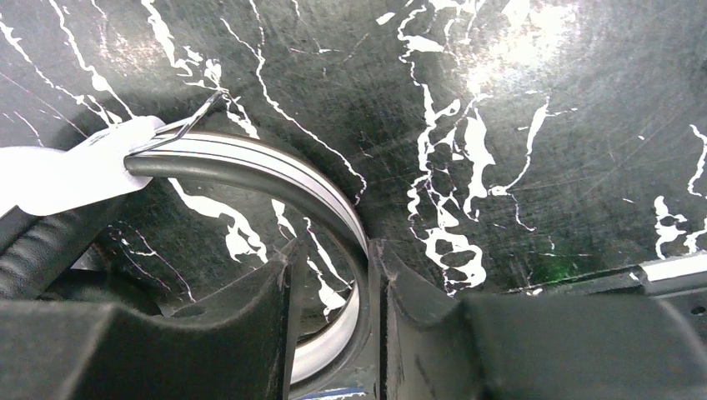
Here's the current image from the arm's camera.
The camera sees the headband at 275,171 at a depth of 13.1 cm.
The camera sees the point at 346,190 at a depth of 17.0 cm.
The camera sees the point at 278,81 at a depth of 14.6 cm.
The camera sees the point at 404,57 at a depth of 13.5 cm.
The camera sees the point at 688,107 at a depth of 13.2 cm.
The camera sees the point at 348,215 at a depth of 15.1 cm.
